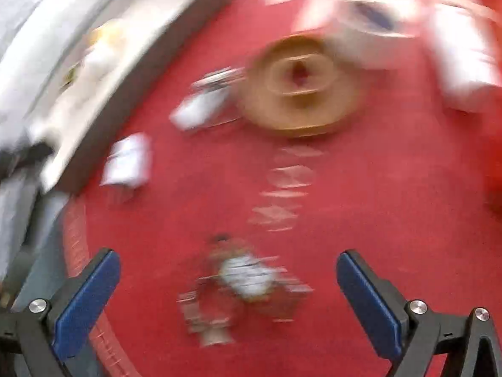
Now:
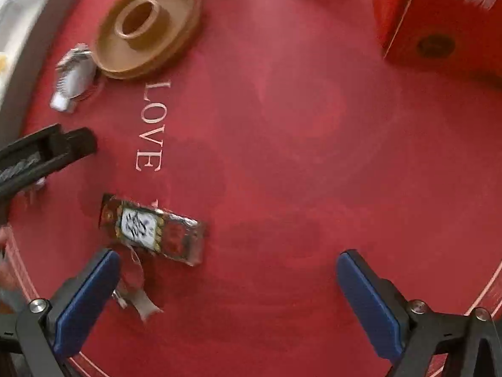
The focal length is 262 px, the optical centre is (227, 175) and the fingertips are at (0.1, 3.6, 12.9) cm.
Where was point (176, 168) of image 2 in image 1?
[294, 236]
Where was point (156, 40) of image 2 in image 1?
[306, 108]
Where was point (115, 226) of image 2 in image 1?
[216, 265]
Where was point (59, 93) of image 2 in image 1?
[186, 108]
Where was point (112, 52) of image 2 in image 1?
[258, 97]
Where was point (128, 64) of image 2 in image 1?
[272, 118]
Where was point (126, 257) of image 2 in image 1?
[215, 295]
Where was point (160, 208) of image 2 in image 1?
[266, 265]
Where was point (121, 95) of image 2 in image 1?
[255, 142]
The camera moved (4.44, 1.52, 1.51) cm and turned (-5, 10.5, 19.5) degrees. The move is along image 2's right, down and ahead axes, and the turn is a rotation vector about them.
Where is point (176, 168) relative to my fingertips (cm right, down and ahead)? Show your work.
In image 1: (294, 236)
Lens distortion: small
Corrected for the turn = (294, 236) rotated by (5, -10.5, -19.5) degrees = (257, 194)
Parallax in x = 257 − 176 = 81 px
Pixels from centre = 257 − 227 = 30 px
Depth = (focal length × move right − pixels from centre × move ahead) / parallax = (262 × 4.44 − 30 × 1.51) / 81 = (1163.28 − 45.3) / 81 = 1117.98 / 81 = 13.8 cm
Right of the camera = (x − centre x) × depth / focal length = (176 − 227) × 13.8 / 262 = -2.7 cm
Down from the camera = (y − centre y) × depth / focal length = (168 − 175) × 13.8 / 262 = -0.4 cm
Offset = (right, down, depth) − fingertips = (-2.7, -0.4, 13.8) − (0.1, 3.6, 12.9) = (-2.8, -4.0, 0.9) cm
If I closed now, would that point be between the fingertips? no
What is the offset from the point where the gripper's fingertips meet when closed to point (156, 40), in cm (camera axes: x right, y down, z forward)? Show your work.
In image 1: (306, 108)
Lens distortion: too large to triangulate
Depth by eye ≈ 13.6 cm
Right of the camera ≈ -4.2 cm
Down from the camera ≈ -8.0 cm
Offset = (right, down, depth) − fingertips = (-4.2, -8.0, 13.6) − (0.1, 3.6, 12.9) = (-4.3, -11.6, 0.7) cm
If I closed now, would that point be between the fingertips? no
